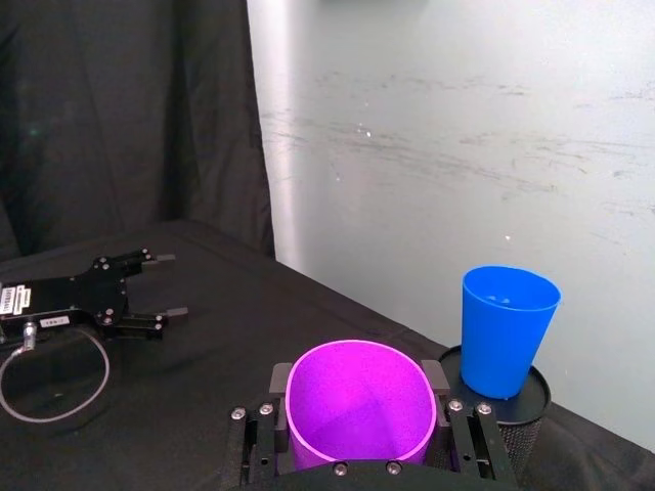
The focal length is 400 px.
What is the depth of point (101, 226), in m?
0.812
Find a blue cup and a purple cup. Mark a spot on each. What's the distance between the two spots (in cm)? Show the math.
Blue cup: at (501, 291), depth ≈ 30.9 cm
Purple cup: at (360, 399), depth ≈ 16.8 cm
Difference in the image plane ≈ 12.4 cm
Depth difference = 30.9 - 16.8 = 14.1 cm
Straight-line distance = √(difference in the image plane² + depth difference²) = √(12.4² + 14.1²) = 18.8 cm
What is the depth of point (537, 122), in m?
0.615
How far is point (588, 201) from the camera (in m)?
0.599
